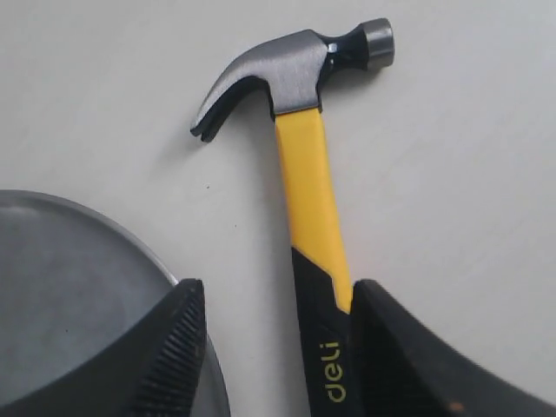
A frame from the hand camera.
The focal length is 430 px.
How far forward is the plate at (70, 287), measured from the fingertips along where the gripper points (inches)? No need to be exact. 4in
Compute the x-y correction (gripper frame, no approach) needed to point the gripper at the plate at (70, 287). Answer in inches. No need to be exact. left 5in / down 3in
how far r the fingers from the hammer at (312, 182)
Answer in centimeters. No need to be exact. 10cm
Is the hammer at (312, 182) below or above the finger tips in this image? above
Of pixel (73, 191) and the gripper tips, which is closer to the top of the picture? pixel (73, 191)
